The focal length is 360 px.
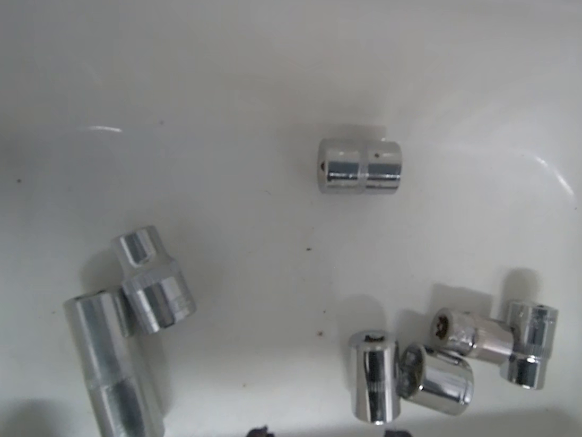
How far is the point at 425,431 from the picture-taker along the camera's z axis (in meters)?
0.132

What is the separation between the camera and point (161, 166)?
4.82 inches

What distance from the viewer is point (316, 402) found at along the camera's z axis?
12.8 centimetres

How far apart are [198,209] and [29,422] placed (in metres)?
0.084

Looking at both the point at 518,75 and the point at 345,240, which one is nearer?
the point at 518,75

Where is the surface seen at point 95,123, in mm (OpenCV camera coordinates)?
(-60, -27, 120)

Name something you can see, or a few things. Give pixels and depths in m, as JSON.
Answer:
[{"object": "stubby socket", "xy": [154, 277], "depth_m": 0.113}, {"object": "tall socket", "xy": [114, 378], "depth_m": 0.111}, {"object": "single socket", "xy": [361, 165], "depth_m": 0.119}]

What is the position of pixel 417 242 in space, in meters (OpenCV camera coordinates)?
(0.048, 0.009, 0.130)

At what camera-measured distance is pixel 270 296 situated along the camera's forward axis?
12.6 cm

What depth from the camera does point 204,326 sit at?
125 mm

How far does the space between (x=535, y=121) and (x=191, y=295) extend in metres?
0.126

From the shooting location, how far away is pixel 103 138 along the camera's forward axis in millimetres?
121

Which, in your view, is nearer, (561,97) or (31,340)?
(561,97)

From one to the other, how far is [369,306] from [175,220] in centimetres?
7.4

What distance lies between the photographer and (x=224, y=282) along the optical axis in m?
0.125

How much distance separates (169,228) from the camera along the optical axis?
0.404 ft

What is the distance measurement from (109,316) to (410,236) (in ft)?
0.338
